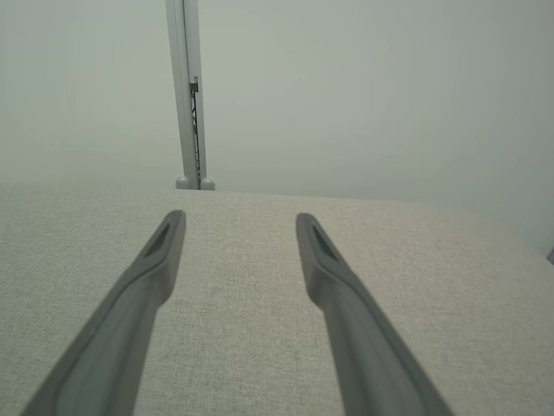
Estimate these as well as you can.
Does the point at 502,385 lie beyond 48 centimetres of the camera? (Y/N)
N

Does the point at 264,262 lie beyond 10 centimetres of the camera? (Y/N)
Y

Does the point at 145,320 lie beyond 3.6 centimetres of the camera? (Y/N)
Y

Does the point at 480,184 lie beyond 100 centimetres of the camera? (Y/N)
N

Does the point at 47,262 lie beyond 20 centimetres of the camera? (Y/N)
Y

Does the point at 343,189 lie beyond 100 centimetres of the camera? (Y/N)
N

Distance of the point at 304,323 from the lens in cm?
24.1 centimetres

Work out how far the point at 343,189 is from the point at 47,262. Report lengths in cm.
65.0 centimetres

